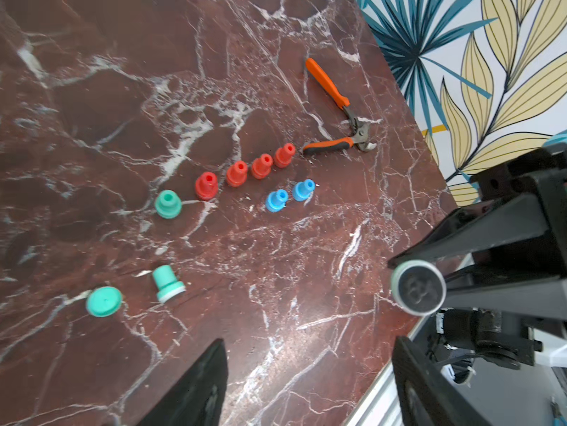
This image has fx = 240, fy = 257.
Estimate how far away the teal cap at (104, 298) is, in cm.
22.3
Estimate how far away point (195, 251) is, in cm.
29.3
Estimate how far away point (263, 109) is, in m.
0.393
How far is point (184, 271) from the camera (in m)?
0.283
